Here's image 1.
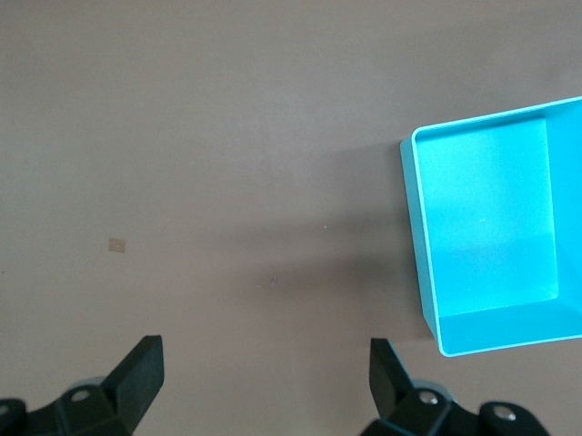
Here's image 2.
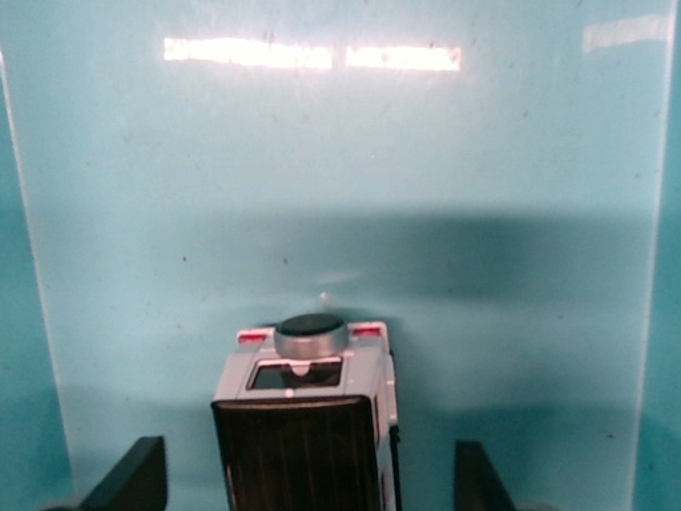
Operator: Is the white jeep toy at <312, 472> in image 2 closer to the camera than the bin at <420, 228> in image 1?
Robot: Yes.
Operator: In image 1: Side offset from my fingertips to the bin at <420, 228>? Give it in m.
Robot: 0.19 right
